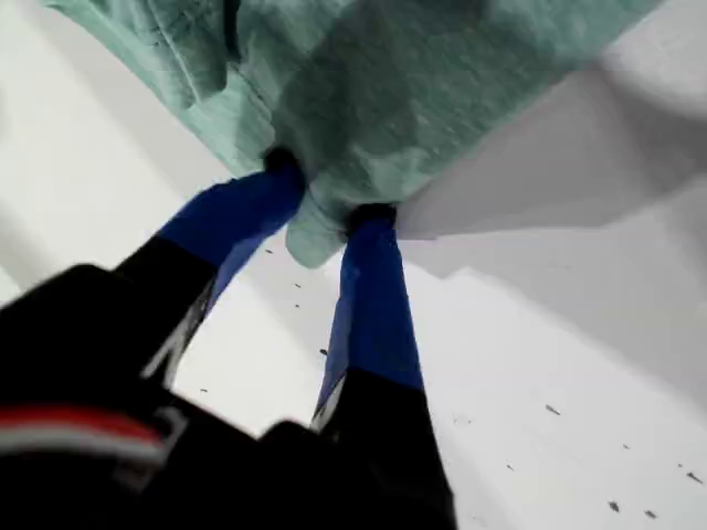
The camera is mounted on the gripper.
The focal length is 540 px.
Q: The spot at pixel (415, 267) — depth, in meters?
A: 0.164 m.
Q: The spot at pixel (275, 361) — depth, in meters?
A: 0.237 m.
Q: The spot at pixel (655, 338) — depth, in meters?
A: 0.137 m.
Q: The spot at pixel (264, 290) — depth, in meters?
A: 0.209 m.
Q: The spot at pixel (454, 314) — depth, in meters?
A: 0.167 m.
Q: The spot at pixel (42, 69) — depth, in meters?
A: 0.194 m.
